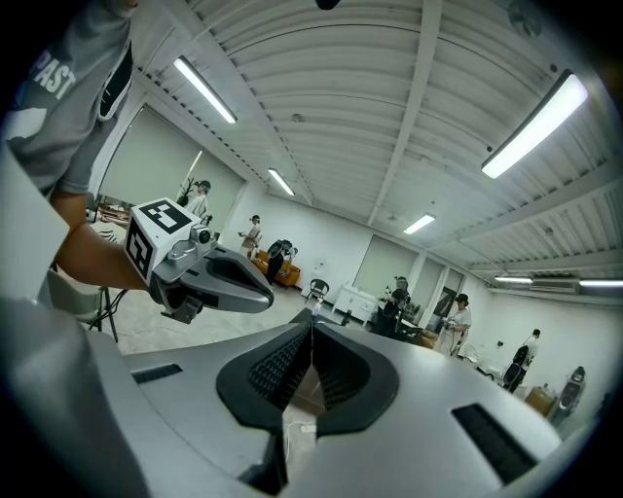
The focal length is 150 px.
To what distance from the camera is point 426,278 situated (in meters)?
3.897

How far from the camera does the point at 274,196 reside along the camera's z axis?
503.4 centimetres

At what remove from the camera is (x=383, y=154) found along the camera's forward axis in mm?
1691

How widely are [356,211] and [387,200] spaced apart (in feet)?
4.592

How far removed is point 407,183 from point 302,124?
1823mm

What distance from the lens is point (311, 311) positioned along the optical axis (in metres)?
1.384

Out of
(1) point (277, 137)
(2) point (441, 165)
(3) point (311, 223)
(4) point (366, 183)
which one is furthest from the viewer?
(3) point (311, 223)

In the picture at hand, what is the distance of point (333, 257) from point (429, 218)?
2867 mm

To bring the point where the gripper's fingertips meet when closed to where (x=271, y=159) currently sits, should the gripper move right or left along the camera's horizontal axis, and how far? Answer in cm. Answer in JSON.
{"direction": "left", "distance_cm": 97.6}

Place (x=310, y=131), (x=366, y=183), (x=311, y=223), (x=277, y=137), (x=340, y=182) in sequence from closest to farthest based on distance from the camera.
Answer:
(x=310, y=131) < (x=277, y=137) < (x=366, y=183) < (x=340, y=182) < (x=311, y=223)

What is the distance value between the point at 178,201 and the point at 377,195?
4159 mm

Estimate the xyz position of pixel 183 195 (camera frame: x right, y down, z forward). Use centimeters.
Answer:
(-276.6, -118.8, 244.0)

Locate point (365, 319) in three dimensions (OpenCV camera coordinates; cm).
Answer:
(140.9, 186.4, 366.5)

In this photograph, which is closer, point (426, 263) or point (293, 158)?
point (293, 158)

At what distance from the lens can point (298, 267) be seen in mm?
4632

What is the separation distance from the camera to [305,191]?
3869mm

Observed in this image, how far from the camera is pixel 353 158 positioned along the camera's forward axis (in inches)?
80.36

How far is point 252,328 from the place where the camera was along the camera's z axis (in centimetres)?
184.9

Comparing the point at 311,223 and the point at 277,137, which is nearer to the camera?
the point at 277,137

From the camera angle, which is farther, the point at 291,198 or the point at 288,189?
the point at 291,198

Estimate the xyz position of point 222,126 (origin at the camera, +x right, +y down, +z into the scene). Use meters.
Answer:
(-1.856, -2.533, 2.203)

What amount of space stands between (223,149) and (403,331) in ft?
20.835

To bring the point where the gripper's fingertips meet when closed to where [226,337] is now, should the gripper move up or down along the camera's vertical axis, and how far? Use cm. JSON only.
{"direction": "down", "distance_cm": 96.0}

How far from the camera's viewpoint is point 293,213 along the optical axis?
15.864 ft

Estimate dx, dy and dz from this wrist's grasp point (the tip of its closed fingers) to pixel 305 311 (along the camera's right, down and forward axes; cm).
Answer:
(-7.0, 52.3, 122.6)

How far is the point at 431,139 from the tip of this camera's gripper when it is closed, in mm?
2029

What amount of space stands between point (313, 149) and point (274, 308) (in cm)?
296.9
